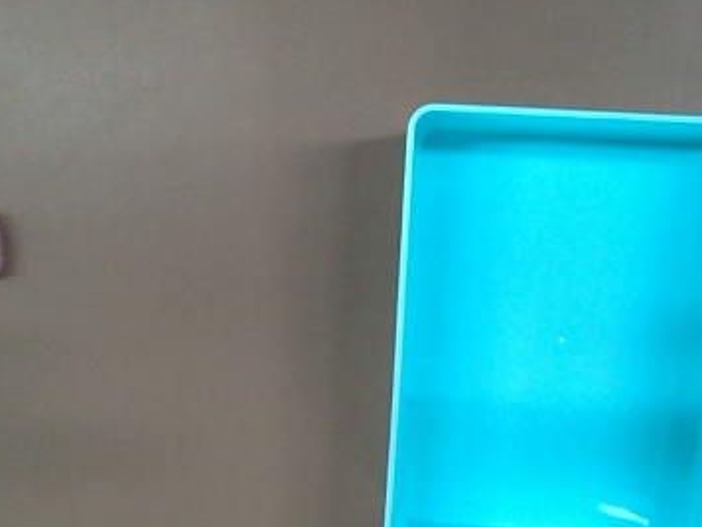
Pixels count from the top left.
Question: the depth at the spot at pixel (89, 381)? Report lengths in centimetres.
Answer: approx. 58.6cm

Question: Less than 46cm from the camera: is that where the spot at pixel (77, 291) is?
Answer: no

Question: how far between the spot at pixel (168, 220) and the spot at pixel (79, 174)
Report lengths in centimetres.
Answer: approx. 7.3cm

